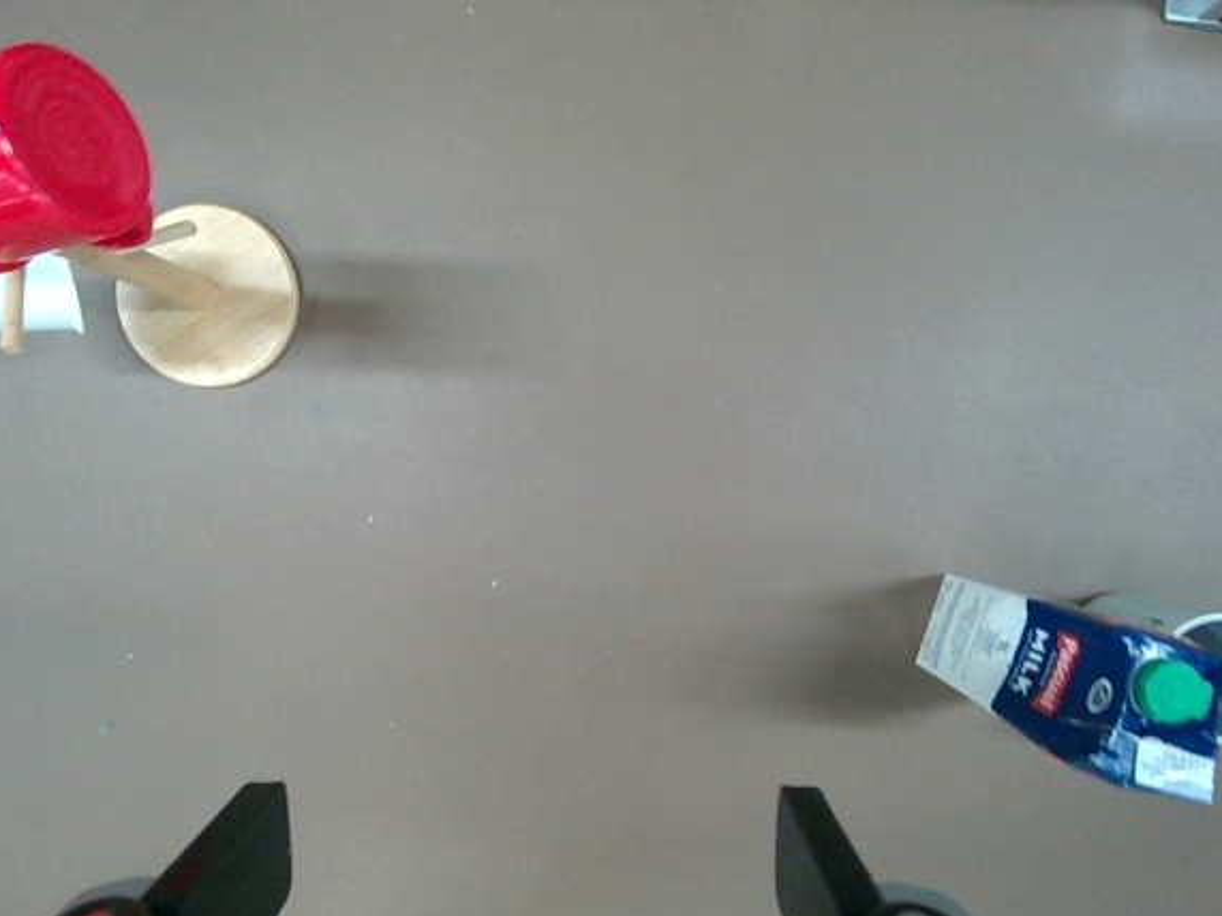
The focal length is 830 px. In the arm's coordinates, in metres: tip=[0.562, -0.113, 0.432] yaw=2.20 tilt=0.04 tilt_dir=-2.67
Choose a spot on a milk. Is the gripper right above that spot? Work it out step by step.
Milk: pixel (1073, 681)
Spot straight below the gripper: (568, 580)
Offset right in the picture ≈ 0.269 m
Offset up in the picture ≈ -0.040 m
Picture right, in the arm's axes = (cos(yaw), sin(yaw)) = (cos(2.20), sin(2.20)) = (-0.589, 0.808)
Picture up, in the arm's axes = (-sin(yaw), cos(yaw)) = (-0.808, -0.589)
Move = offset right × picture right + offset up × picture up = 0.269 × (-0.589, 0.808) + (-0.040) × (-0.808, -0.589) = (-0.126, 0.241) m
New position = tip + move = (0.562, -0.113) + (-0.126, 0.241) = (0.436, 0.128) m
Distance to move = √((-0.126)² + 0.241²) = 0.272 m
Lined up (within 0.02 m)? 0.272 ≥ 0.02, so no
